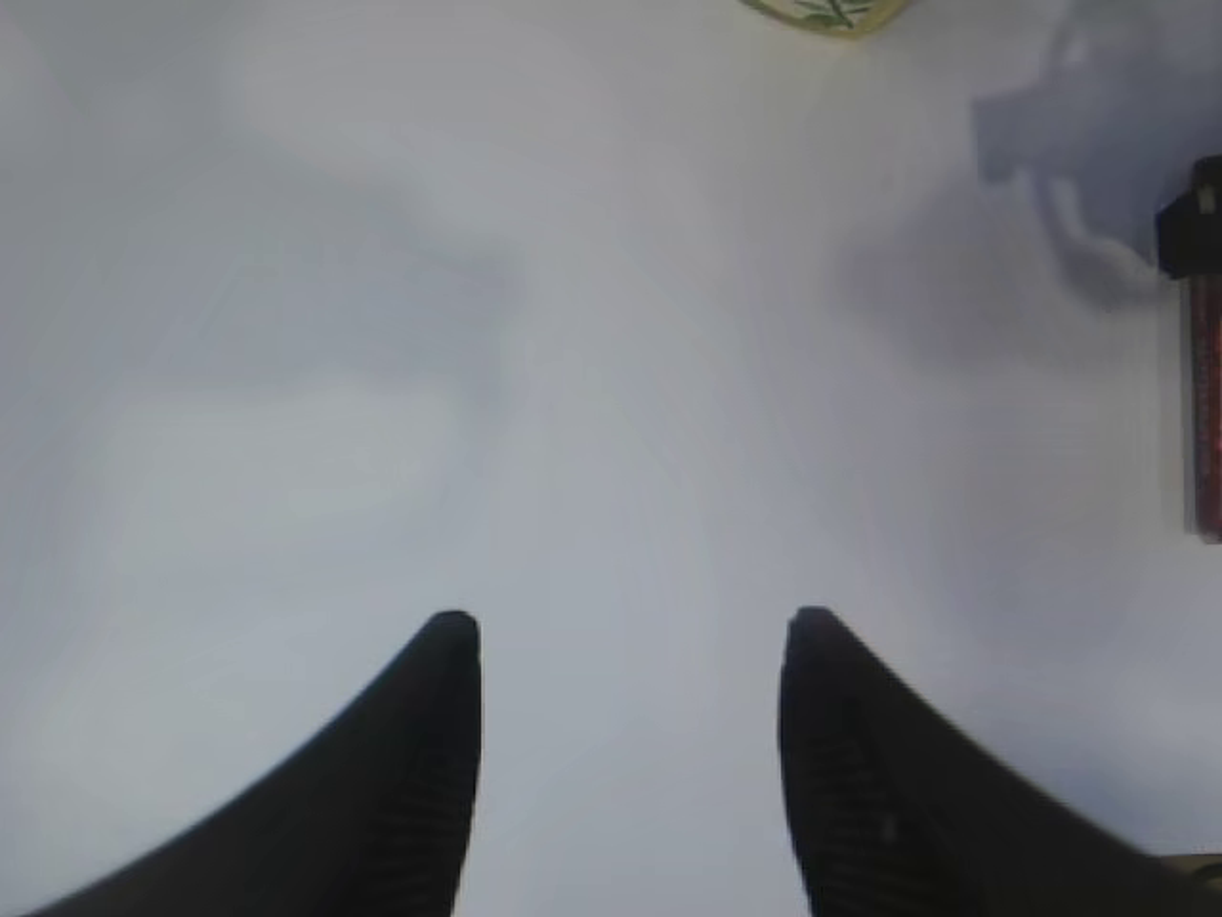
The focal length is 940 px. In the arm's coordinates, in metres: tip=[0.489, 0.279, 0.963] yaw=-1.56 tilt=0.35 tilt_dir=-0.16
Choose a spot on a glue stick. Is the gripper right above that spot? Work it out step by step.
Glue stick: pixel (1203, 409)
Where the gripper would land: (583, 508)
Gap right in the image ≈ 0.210 m
Gap up in the image ≈ 0.035 m
Image right, in the arm's axes = (cos(yaw), sin(yaw)) = (cos(-1.56), sin(-1.56)) = (0.011, -1.000)
Image up, in the arm's axes = (-sin(yaw), cos(yaw)) = (1.000, 0.011)
Move = gap right × image right + gap up × image up = 0.210 × (0.011, -1.000) + 0.035 × (1.000, 0.011) = (0.037, -0.210) m
New position = tip + move = (0.489, 0.279) + (0.037, -0.210) = (0.526, 0.069) m
Length of the move = √(0.037² + (-0.210)²) = 0.213 m
Lined up (within 0.02 m)? 0.213 ≥ 0.02, so no
